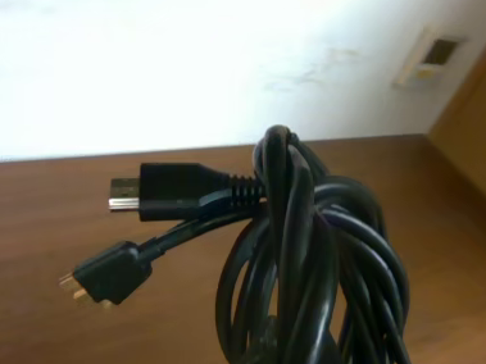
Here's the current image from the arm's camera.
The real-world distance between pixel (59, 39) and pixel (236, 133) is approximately 300 mm.
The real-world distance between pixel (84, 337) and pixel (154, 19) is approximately 359 mm.
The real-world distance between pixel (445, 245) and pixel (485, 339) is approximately 182 mm.
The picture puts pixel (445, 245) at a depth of 695 mm.
